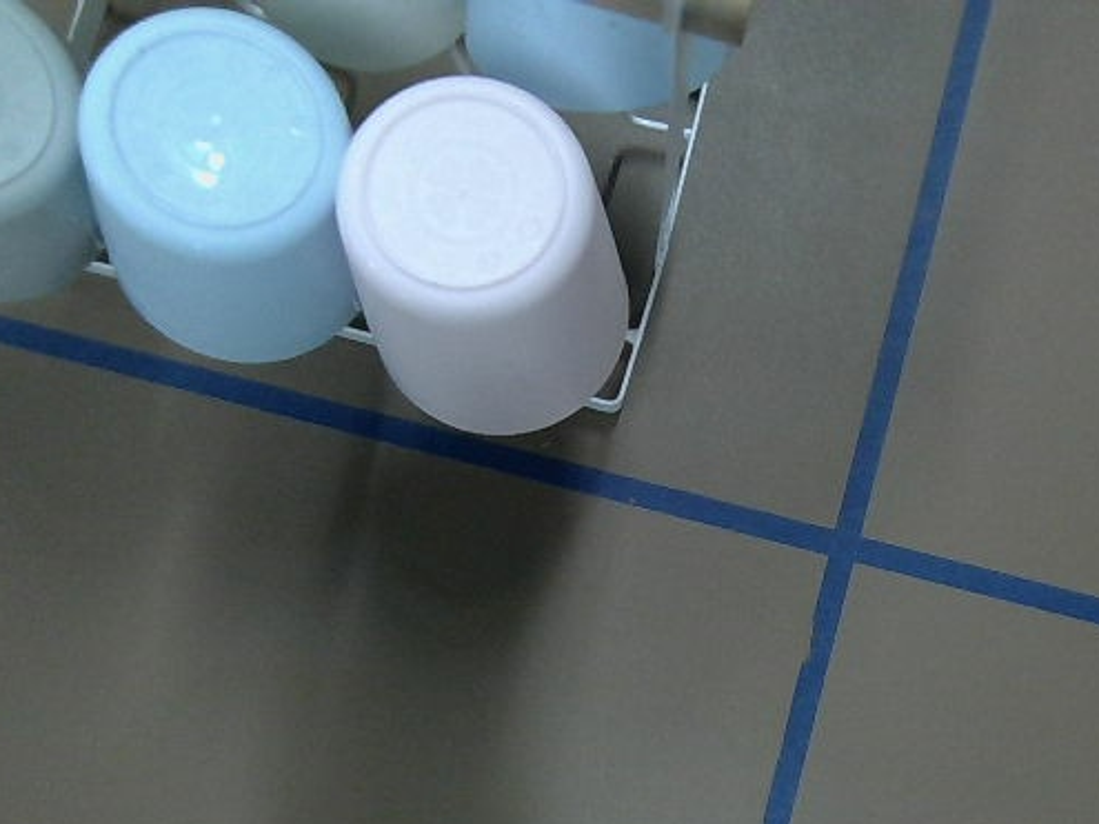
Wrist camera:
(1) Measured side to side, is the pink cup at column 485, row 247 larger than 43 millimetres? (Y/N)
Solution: Y
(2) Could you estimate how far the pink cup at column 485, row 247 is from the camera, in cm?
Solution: 22.6 centimetres
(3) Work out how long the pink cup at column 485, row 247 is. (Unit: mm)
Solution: 97 millimetres
